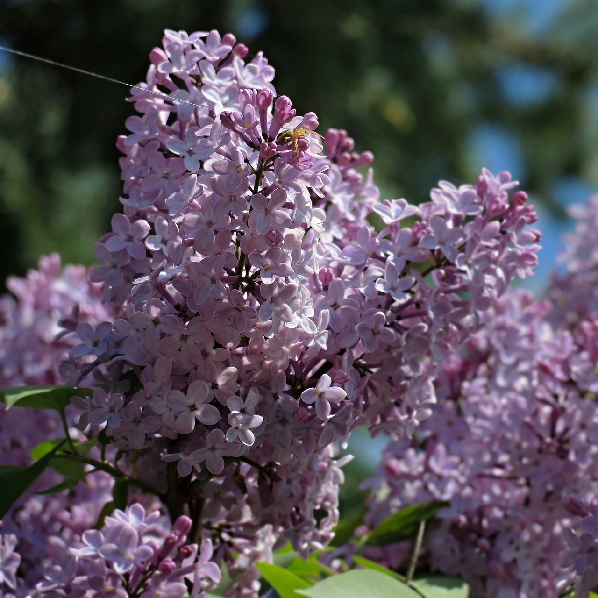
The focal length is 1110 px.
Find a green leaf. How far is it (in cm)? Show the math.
Position in the image: (403, 523)
Endpoints: (366, 544), (445, 501)
Size in the image = sqrt((445 - 366)**2 + (544 - 501)**2) = 90 px
Actual size ~ 3.5 cm
Depth = focal length * actual size / size in the image = 1110 * 3.5 / 90 = 43.2 cm
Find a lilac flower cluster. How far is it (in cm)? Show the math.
Position in the image: (275, 298)
Endpoints: (245, 574), (262, 55)
Size in the image = sqrt((262 - 245)**2 + (574 - 55)**2) = 519 px
Actual size ~ 15.7 cm
Depth = focal length * actual size / size in the image = 1110 * 15.7 / 519 = 33.6 cm
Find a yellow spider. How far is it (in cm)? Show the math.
Position in the image: (295, 137)
Endpoints: (276, 140), (318, 132)
Size in the image = sqrt((318 - 276)**2 + (140 - 132)**2) = 43 px
Actual size ~ 1.2 cm
Depth = focal length * actual size / size in the image = 1110 * 1.2 / 43 = 31.0 cm
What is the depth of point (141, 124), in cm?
34.7
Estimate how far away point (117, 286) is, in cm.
33.9
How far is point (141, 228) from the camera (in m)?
0.335
